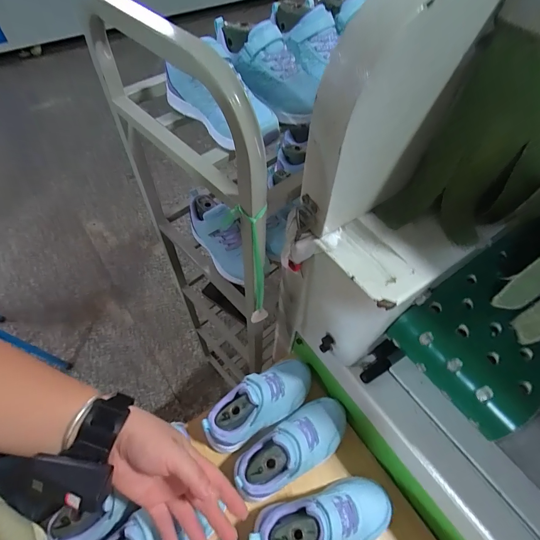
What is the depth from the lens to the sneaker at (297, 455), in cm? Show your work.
Edges: (238, 489), (344, 410)
True size across the line of sight ≈ 18.6 cm
Size in pixels = √((344 - 238)² + (489 - 410)²) = 132 px
Focal length ≈ 330 px
Depth = focal length × true size / size in pixels = 330 × 18.6 / 132 = 46.5 cm
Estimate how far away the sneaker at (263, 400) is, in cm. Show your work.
Edges: (206, 438), (309, 368)
True size across the line of sight ≈ 18.3 cm
Size in pixels = √((309 - 206)² + (438 - 368)²) = 125 px
Depth = focal length × true size / size in pixels = 330 × 18.3 / 125 = 48.3 cm
